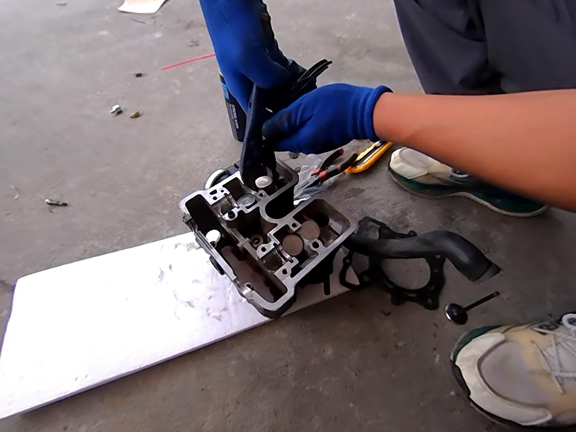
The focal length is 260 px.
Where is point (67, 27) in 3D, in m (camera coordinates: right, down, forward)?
(-0.740, -0.631, 0.880)

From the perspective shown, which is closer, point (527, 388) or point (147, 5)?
point (527, 388)

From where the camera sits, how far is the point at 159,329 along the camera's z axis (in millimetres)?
334

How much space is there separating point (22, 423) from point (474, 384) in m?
0.49

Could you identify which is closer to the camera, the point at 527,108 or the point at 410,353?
the point at 527,108

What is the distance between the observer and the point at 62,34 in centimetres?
84.7

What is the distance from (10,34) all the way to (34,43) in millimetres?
136

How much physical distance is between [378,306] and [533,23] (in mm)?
350

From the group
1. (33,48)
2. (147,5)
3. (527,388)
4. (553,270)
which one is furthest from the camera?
(147,5)

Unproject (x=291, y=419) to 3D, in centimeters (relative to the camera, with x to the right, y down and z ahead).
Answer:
(0.4, 22.9, 29.6)

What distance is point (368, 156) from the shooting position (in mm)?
507

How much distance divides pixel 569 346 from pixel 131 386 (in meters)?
0.48

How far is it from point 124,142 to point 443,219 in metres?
0.66

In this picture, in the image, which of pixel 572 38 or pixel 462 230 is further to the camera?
pixel 462 230

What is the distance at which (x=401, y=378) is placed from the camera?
12.53 inches

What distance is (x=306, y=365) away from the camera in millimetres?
328

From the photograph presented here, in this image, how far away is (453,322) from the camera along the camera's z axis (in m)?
0.36

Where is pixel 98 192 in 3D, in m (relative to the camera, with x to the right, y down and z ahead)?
(-0.347, -0.044, 0.480)

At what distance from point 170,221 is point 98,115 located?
0.38m

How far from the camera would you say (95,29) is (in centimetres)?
86.5

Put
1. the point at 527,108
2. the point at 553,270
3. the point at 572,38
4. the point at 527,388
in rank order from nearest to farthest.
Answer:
the point at 527,108
the point at 572,38
the point at 527,388
the point at 553,270

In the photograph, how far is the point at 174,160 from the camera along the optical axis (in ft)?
1.75

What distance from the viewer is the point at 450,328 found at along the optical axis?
352mm
